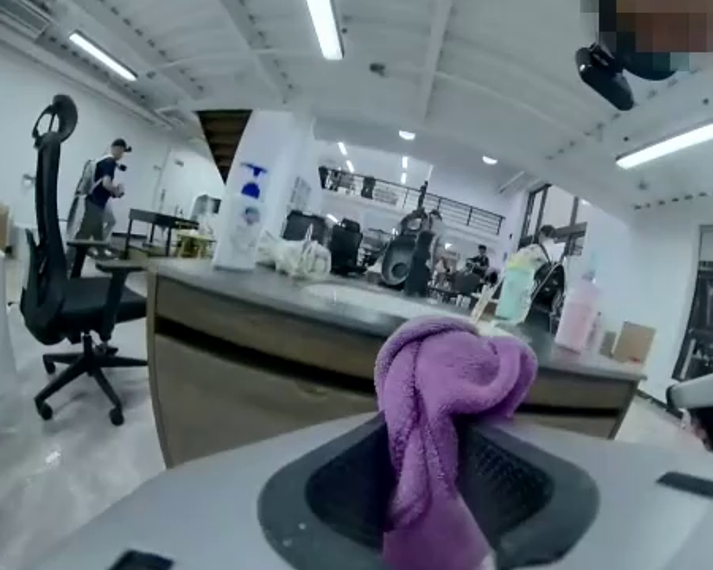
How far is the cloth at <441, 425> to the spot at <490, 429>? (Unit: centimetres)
Roughly 1.9cm in a straight line.

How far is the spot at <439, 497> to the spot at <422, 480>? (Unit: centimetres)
Roughly 1.4cm in a straight line.

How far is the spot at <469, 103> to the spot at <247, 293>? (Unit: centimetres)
Roughly 309.9cm in a straight line.

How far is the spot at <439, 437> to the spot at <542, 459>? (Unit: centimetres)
Roughly 4.1cm in a straight line.

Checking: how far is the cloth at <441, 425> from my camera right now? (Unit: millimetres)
Somewhere near 80mm.

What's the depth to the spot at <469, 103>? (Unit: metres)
I'd estimate 2.149m.

